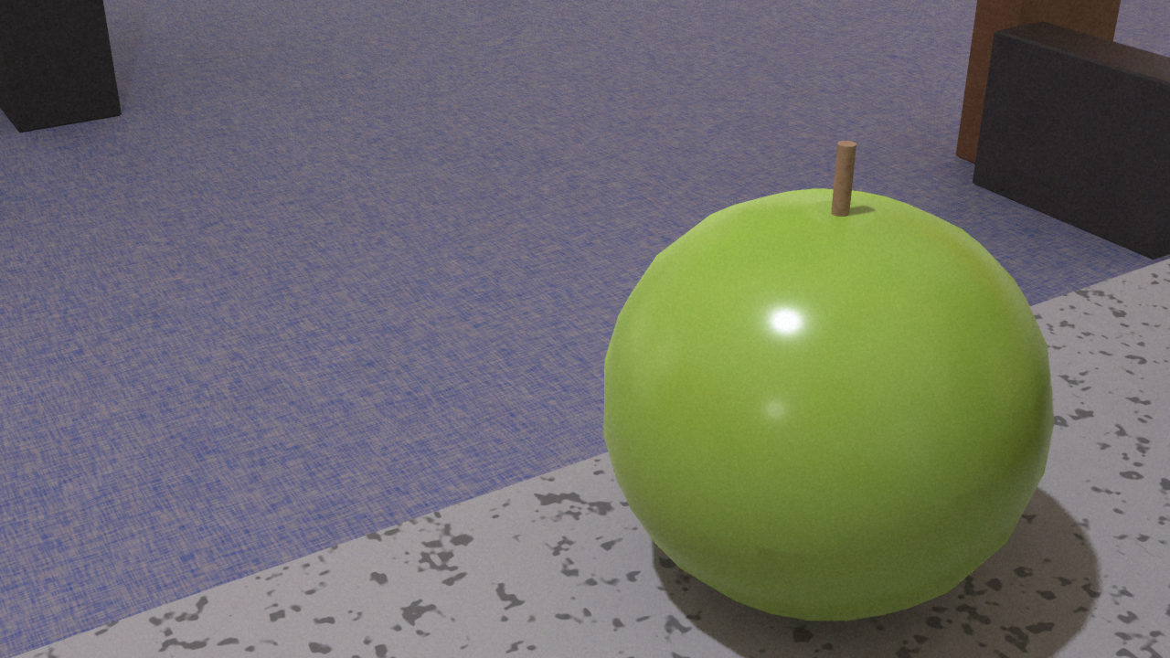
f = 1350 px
For this image, determine the depth of the surface at [418, 149].
Measured from the camera, the surface at [418, 149] is 2.465 m away.

Can you measure the surface at [639, 349] to the surface at [690, 235]?
The surface at [690, 235] lies at a distance from the surface at [639, 349] of about 0.020 m.

How far is the surface at [972, 486] away from the surface at [962, 524]?
A straight line from the surface at [972, 486] to the surface at [962, 524] would be 0.006 m long.

What's the distance from my viewpoint to the surface at [972, 486]?
The surface at [972, 486] sits 0.174 m from the camera.

Are the camera and the surface at [639, 349] separated by more than 0.4 m? Return a boolean.
False

I'm wondering how far the surface at [923, 417] is from the surface at [846, 221].
The vector from the surface at [846, 221] to the surface at [923, 417] has a length of 0.031 m.

